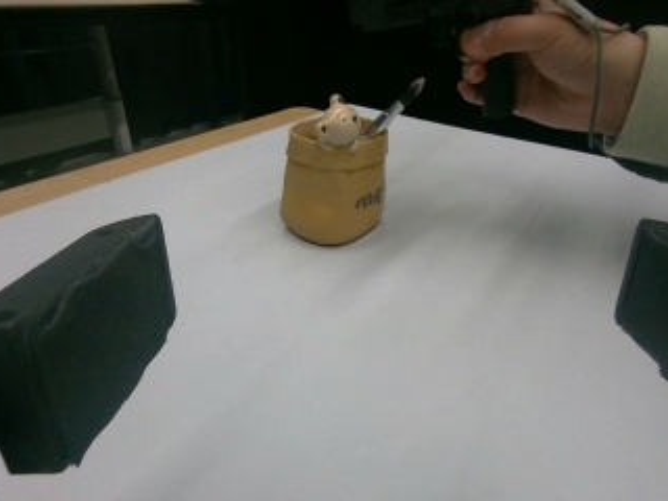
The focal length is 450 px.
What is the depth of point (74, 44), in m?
1.637
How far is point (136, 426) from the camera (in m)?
0.203
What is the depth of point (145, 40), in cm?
203.8
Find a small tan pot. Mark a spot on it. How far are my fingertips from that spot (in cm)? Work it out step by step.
Where the fingertips would meet: pixel (403, 258), depth ≈ 11.2 cm
Small tan pot: pixel (335, 180), depth ≈ 31.9 cm
Forward = object depth - fingertip depth = 31.9 - 11.2 = 20.7 cm
Right of the fingertips ≈ -3.0 cm
Down from the fingertips ≈ -5.1 cm
Total distance = √(forward² + right² + down²) = √(20.7² + (-3.0)² + (-5.1)²) = 21.5 cm
